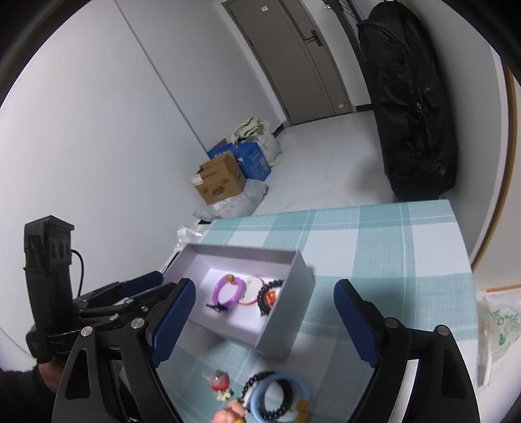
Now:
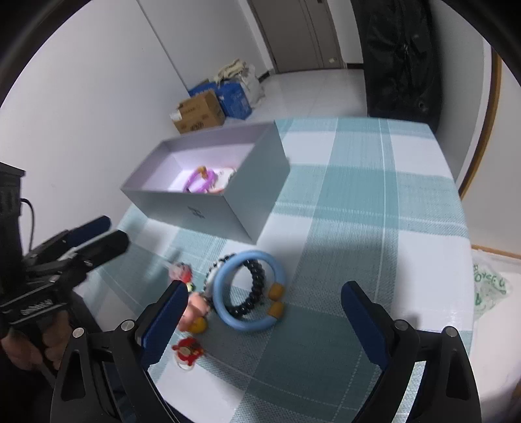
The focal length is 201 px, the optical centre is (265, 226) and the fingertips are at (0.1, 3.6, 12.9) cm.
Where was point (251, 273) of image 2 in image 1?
[282, 388]
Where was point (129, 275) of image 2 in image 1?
[171, 372]
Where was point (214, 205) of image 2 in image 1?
[250, 342]
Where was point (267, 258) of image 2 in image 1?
[295, 379]
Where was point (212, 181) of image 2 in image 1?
[241, 292]
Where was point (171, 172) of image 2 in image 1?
[200, 270]
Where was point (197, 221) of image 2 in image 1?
[233, 342]
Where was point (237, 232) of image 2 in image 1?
[269, 356]
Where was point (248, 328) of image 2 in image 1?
out of view
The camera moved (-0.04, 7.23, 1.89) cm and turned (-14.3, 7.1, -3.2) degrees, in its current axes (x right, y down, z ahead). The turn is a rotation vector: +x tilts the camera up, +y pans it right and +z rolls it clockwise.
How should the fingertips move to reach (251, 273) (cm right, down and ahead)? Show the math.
Match in image 1: (282, 388)
Lens distortion: too large to triangulate
Depth by eye ~ 14.9 cm
Right of the camera = (x - centre x) * depth / focal length = (251 - 265) * 14.9 / 201 = -1.0 cm
Down from the camera = (y - centre y) * depth / focal length = (273 - 226) * 14.9 / 201 = 3.5 cm
From the fingertips = (right, down, depth) - fingertips = (-1.0, 3.5, 14.9) - (0.1, 3.6, 12.9) = (-1.1, -0.1, 2.0) cm
Between the fingers? no
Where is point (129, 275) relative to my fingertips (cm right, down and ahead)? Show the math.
Match in image 1: (171, 372)
Lens distortion: too large to triangulate
Depth by eye ~ 19.8 cm
Right of the camera ~ -16.5 cm
Down from the camera ~ 6.0 cm
From the fingertips = (right, down, depth) - fingertips = (-16.5, 6.0, 19.8) - (0.1, 3.6, 12.9) = (-16.6, 2.4, 6.9) cm
Between the fingers? no
